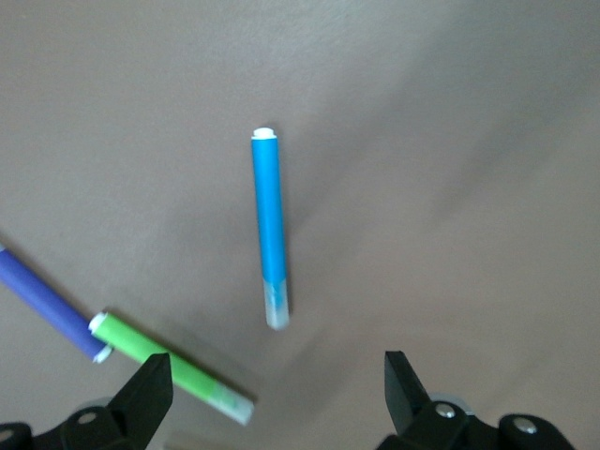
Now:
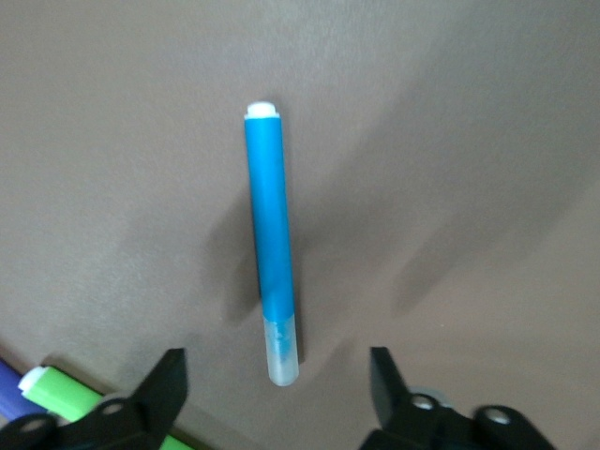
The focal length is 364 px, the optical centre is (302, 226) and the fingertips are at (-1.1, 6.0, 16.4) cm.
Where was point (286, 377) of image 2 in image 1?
[279, 322]
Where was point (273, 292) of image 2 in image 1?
[270, 262]
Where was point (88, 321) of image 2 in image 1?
[136, 281]
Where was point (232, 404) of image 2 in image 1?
[239, 343]
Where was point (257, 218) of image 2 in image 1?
[259, 212]
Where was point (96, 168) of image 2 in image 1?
[144, 171]
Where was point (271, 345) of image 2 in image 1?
[269, 299]
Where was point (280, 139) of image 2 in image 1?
[277, 153]
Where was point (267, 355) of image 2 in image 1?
[266, 307]
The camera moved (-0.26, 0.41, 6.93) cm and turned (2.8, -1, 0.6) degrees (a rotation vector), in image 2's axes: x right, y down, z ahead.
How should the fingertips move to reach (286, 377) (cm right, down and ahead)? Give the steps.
In image 1: (279, 322)
Lens distortion: small
With the camera's turn undone = (279, 322) rotated by (-2.8, 1, -0.6) degrees = (286, 341)
Disparity in y = 341 − 377 = -36 px
Pixels from centre = 341 − 226 = 115 px
Depth = (focal length × move down − pixels from centre × move ahead) / disparity = (364 × 0.41 − 115 × 6.93) / (-36) = (149.24 − 796.95) / (-36) = -647.71 / (-36) = 18.0 cm
Right of the camera = (x − centre x) × depth / focal length = (286 − 302) × 18.0 / 364 = -0.8 cm
Down from the camera = (y − centre y) × depth / focal length = (377 − 226) × 18.0 / 364 = 7.5 cm
From the fingertips = (right, down, depth) − fingertips = (-0.8, 7.5, 18.0) − (-1.1, 6.0, 16.4) = (0.3, 1.5, 1.6) cm
Would closing now pinch that exact spot? maybe
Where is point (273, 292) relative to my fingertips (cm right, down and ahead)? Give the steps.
In image 1: (270, 262)
Lens distortion: small, but the shift is too small to rely on once the turn is undone
Depth by eye ≈ 16.9 cm
Right of the camera = (x − centre x) × depth / focal length = (273 − 302) × 16.9 / 364 = -1.3 cm
Down from the camera = (y − centre y) × depth / focal length = (292 − 226) × 16.9 / 364 = 3.1 cm
From the fingertips = (right, down, depth) − fingertips = (-1.3, 3.1, 16.9) − (-1.1, 6.0, 16.4) = (-0.2, -2.9, 0.5) cm
Would closing now pinch that exact spot? no
